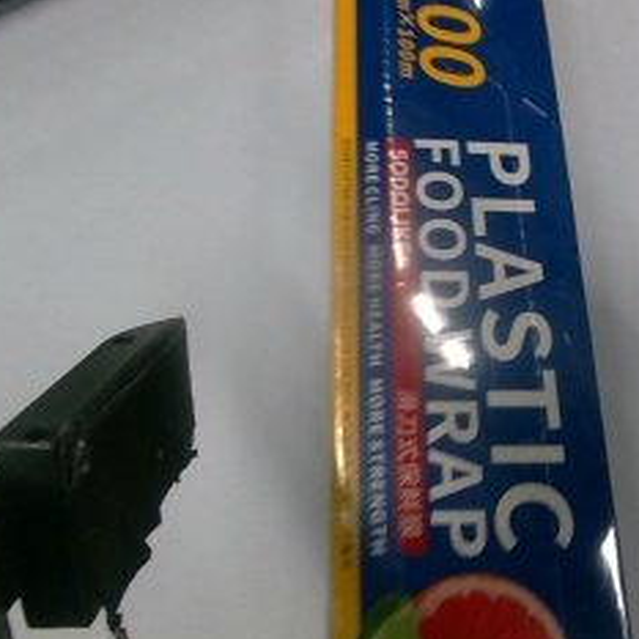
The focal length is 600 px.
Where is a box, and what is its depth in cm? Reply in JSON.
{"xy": [475, 538], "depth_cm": 10.6}
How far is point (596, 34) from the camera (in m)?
0.21
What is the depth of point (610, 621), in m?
0.10
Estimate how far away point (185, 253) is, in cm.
18.2
